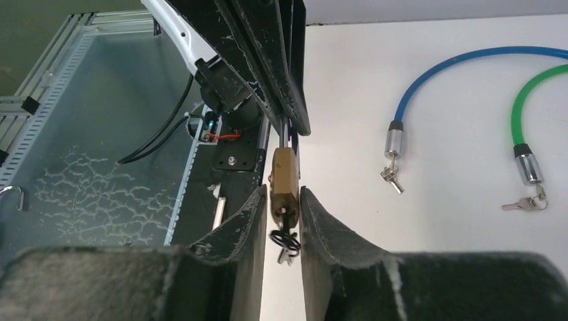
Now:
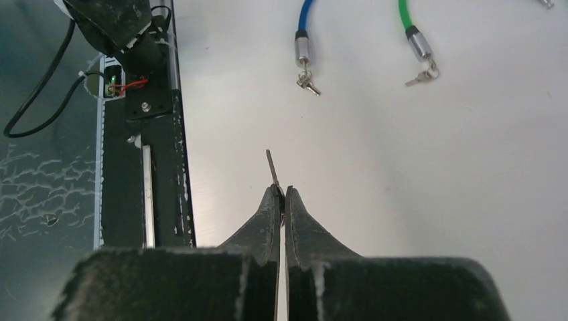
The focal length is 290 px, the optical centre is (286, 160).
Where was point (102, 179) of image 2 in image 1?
[177, 218]
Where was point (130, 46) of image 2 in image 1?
[235, 108]
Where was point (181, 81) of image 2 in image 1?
[269, 142]
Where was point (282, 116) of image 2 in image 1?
[358, 205]
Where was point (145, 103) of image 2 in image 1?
[232, 157]
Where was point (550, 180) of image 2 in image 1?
out of view
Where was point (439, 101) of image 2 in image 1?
[541, 238]
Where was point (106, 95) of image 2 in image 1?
[200, 139]
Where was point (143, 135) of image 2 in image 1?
[222, 186]
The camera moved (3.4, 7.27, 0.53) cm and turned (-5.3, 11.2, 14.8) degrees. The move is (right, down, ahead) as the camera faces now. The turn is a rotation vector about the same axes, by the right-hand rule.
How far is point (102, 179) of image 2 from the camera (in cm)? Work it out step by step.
Same point in image 1: (177, 218)
Lens distortion: small
Corrected for the turn = (177, 218) rotated by (5.3, -11.2, -14.8) degrees = (127, 230)
Shift in y = 230 - 179 = 51 px
Pixels from centre = 230 - 160 = 70 px
Depth = (focal length × move down - pixels from centre × move ahead) / shift = (290 × 7.27 - 70 × 0.53) / 51 = (2108.3 - 37.1) / 51 = 2071.2 / 51 = 40.6 cm
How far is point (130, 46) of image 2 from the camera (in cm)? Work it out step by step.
Same point in image 1: (235, 108)
Lens distortion: small
Corrected for the turn = (235, 108) rotated by (5.3, -11.2, -14.8) degrees = (156, 100)
Shift in y = 100 - 46 = 54 px
Pixels from centre = 100 - 160 = -60 px
Depth = (focal length × move down - pixels from centre × move ahead) / shift = (290 × 7.27 - (-60) × 0.53) / 54 = (2108.3 - (-31.8)) / 54 = 2140.1 / 54 = 39.6 cm
